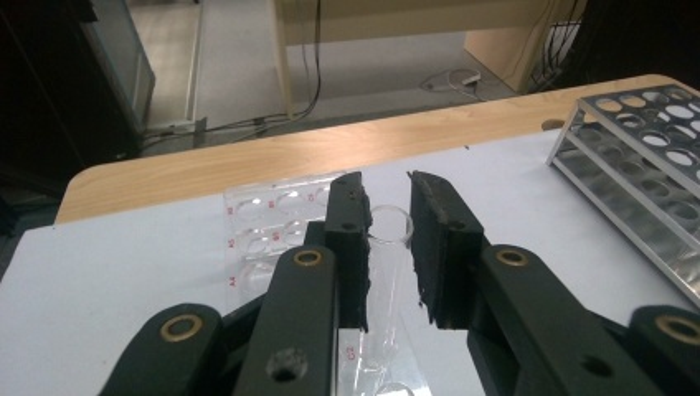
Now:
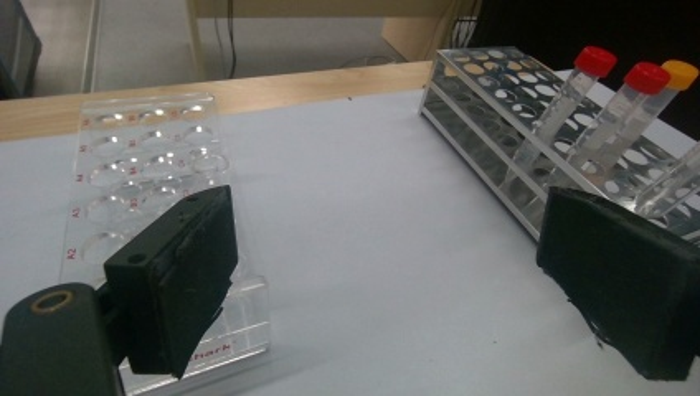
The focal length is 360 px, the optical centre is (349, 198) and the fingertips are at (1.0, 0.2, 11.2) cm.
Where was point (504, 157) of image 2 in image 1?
[680, 232]
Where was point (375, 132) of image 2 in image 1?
[501, 189]
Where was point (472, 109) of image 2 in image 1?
[628, 168]
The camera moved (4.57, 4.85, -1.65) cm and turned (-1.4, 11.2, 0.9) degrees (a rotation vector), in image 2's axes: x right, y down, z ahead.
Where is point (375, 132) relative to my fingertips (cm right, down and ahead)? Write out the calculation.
In image 1: (501, 189)
Lens distortion: small
With the camera's turn undone = (501, 189) rotated by (1.4, -11.2, -0.9) degrees = (423, 179)
Disparity in x = 423 - 375 = 48 px
Pixels from centre = 423 - 349 = 74 px
Depth = (focal length * move right - pixels from centre * move ahead) / disparity = (360 * 4.57 - 74 * (-1.65)) / 48 = (1645.2 - (-122.1)) / 48 = 1767.3 / 48 = 36.8 cm
Right of the camera = (x - centre x) * depth / focal length = (375 - 349) * 36.8 / 360 = 2.7 cm
Down from the camera = (y - centre y) * depth / focal length = (132 - 198) * 36.8 / 360 = -6.7 cm
From the fingertips = (right, down, depth) - fingertips = (2.7, -6.7, 36.8) - (1.0, 0.2, 11.2) = (1.7, -6.9, 25.6) cm
Between the fingers? no
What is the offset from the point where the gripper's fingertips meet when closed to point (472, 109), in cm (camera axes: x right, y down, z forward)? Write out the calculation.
In image 1: (628, 168)
Lens distortion: small
With the camera's turn undone = (628, 168) rotated by (1.4, -11.2, -0.9) degrees = (529, 160)
Disparity in x = 529 - 472 = 57 px
Pixels from centre = 529 - 349 = 180 px
Depth = (focal length * move right - pixels from centre * move ahead) / disparity = (360 * 4.57 - 180 * (-1.65)) / 57 = (1645.2 - (-297)) / 57 = 1942.2 / 57 = 34.1 cm
Right of the camera = (x - centre x) * depth / focal length = (472 - 349) * 34.1 / 360 = 11.7 cm
Down from the camera = (y - centre y) * depth / focal length = (109 - 198) * 34.1 / 360 = -8.4 cm
From the fingertips = (right, down, depth) - fingertips = (11.7, -8.4, 34.1) - (1.0, 0.2, 11.2) = (10.7, -8.6, 22.9) cm
Between the fingers? no
